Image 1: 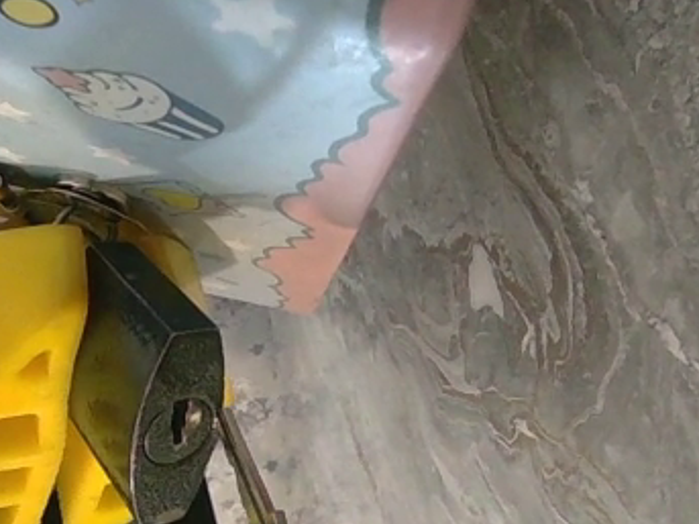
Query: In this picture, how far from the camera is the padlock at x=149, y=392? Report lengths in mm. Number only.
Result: 102
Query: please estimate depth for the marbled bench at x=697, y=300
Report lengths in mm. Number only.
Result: 120
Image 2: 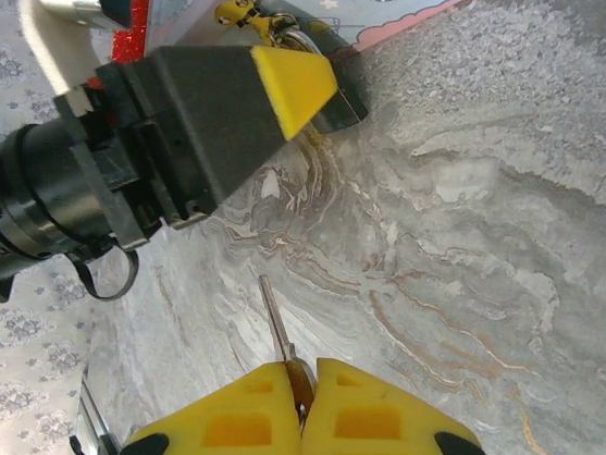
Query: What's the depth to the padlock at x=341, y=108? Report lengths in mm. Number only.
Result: 191
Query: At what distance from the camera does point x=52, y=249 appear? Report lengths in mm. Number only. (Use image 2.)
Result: 186
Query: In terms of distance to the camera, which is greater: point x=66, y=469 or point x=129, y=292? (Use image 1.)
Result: point x=66, y=469
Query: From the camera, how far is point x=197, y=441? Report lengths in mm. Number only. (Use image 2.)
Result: 63
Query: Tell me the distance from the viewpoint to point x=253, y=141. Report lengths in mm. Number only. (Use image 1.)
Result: 88
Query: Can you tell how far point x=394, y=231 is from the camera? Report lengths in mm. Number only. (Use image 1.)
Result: 277
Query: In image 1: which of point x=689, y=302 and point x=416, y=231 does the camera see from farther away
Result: point x=416, y=231
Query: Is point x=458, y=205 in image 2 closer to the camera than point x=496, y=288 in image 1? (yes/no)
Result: yes
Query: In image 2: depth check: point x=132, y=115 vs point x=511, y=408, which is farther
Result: point x=132, y=115
